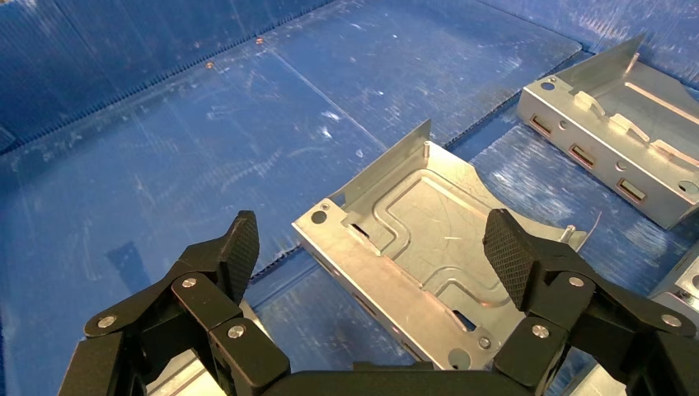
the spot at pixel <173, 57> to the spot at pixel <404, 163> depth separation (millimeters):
94
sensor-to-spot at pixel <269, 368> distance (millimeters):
73
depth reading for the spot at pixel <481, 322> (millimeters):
167
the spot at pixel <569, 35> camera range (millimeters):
299
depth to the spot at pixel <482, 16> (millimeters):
330
